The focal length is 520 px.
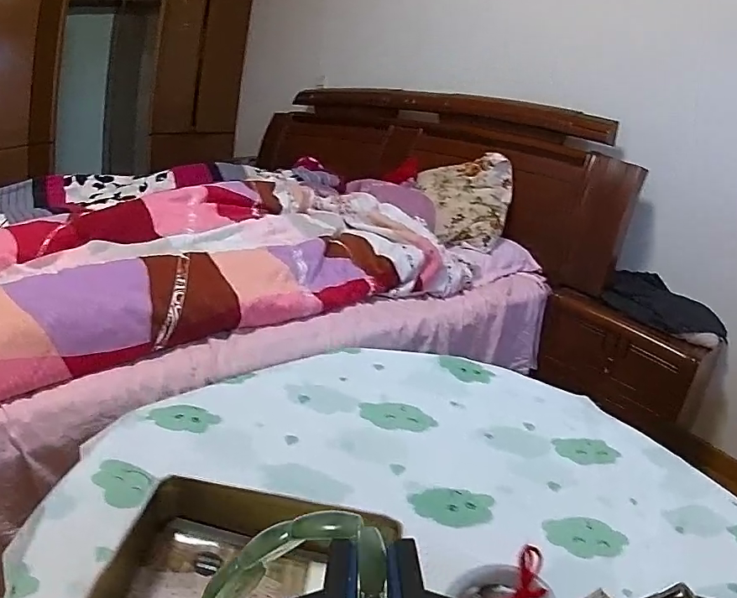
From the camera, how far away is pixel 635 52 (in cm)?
159.8

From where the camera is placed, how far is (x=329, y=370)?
52.8 cm

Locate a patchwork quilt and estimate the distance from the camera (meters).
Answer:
(127, 297), 0.820 meters

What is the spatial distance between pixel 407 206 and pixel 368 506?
4.533 feet

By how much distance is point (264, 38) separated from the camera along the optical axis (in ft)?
10.442

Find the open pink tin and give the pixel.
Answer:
(269,494)

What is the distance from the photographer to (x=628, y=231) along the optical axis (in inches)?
67.71

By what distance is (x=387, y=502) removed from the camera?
35.4 centimetres

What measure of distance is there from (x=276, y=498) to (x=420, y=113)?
2204 millimetres

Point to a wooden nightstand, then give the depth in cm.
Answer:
(630, 356), 139.7 cm

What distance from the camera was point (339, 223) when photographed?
4.748 feet

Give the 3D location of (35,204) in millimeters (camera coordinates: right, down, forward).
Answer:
(-1182, -414, 1580)

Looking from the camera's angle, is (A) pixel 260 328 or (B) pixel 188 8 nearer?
(A) pixel 260 328

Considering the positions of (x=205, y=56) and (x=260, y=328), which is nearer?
(x=260, y=328)

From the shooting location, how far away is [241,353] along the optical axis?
92.2 cm

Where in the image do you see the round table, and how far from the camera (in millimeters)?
(488, 448), 434 millimeters

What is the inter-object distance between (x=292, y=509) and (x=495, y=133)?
6.128 feet

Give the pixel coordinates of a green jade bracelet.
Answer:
(269,557)

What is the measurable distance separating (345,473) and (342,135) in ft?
7.523

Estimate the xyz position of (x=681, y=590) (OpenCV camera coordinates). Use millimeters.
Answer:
(124, 105, 150)

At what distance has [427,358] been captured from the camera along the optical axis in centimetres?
56.7

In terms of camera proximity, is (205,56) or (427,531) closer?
(427,531)
